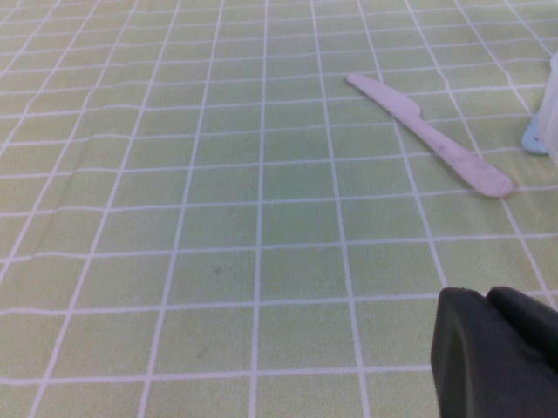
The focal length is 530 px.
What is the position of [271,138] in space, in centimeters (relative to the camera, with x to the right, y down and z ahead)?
(-0.7, -5.7, 40.0)

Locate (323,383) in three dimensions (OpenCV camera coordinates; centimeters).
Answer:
(1.9, 7.8, 24.4)

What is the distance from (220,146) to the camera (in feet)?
1.31

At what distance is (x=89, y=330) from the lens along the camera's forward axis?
0.28 m

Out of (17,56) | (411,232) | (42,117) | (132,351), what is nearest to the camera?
(132,351)

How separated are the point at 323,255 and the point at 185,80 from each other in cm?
25.4

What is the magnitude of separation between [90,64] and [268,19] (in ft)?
0.61

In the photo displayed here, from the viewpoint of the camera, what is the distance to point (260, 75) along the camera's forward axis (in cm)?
47.6

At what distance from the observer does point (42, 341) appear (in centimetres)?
28.0

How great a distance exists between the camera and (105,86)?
484mm

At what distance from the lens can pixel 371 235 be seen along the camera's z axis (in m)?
0.31

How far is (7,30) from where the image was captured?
0.60 metres

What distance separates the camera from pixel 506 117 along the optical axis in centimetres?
39.2

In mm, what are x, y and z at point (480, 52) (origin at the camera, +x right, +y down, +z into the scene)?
(175, -142, 470)

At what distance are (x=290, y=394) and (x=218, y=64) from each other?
1.138 ft

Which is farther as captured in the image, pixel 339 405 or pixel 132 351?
pixel 132 351

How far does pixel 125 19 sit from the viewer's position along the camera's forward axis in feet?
1.95

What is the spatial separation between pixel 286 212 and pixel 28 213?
0.18m

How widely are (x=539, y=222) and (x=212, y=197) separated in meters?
0.20

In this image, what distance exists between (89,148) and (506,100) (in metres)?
0.32

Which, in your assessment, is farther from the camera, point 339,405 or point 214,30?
point 214,30

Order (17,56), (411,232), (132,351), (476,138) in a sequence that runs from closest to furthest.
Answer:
(132,351), (411,232), (476,138), (17,56)

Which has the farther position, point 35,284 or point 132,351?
point 35,284
